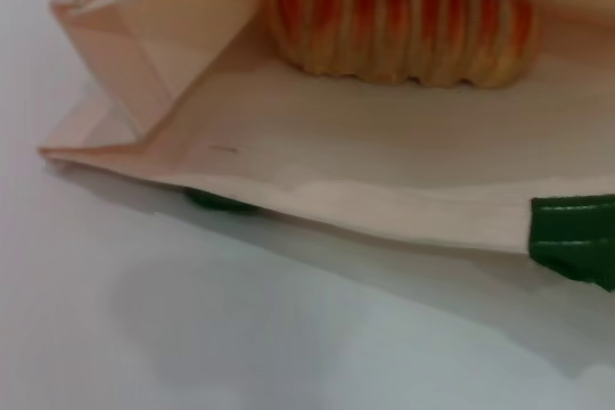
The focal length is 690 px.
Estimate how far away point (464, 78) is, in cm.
33.8
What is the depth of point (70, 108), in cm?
31.9
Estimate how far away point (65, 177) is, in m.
0.29
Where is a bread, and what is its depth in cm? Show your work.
Pixel: (440, 39)
Edge pixels: (277, 40), (538, 40)
Apparent size = 538 − 277 = 261 px
True size ≈ 12.5 cm
Depth = focal length × true size ÷ apparent size = 690 × 12.5 ÷ 261 = 33.0 cm
